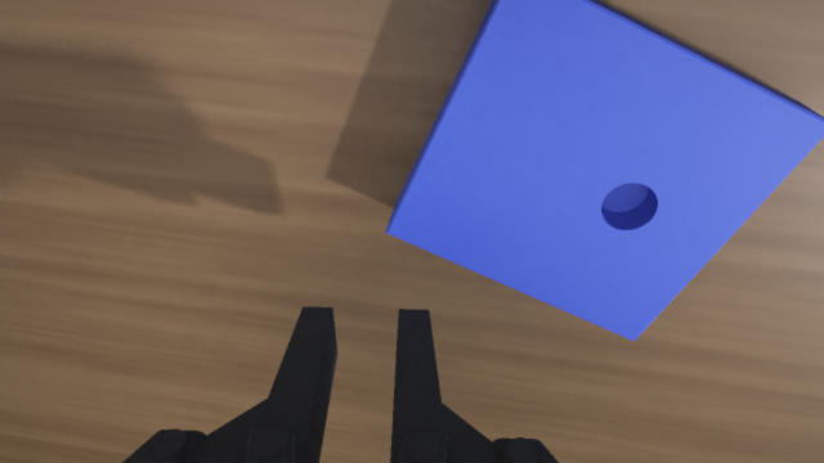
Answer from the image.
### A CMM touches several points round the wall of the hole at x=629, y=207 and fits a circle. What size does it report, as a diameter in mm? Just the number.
11

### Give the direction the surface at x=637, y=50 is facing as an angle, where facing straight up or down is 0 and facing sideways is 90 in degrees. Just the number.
0

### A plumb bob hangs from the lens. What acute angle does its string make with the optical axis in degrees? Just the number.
32

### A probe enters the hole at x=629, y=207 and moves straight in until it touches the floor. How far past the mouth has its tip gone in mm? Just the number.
8

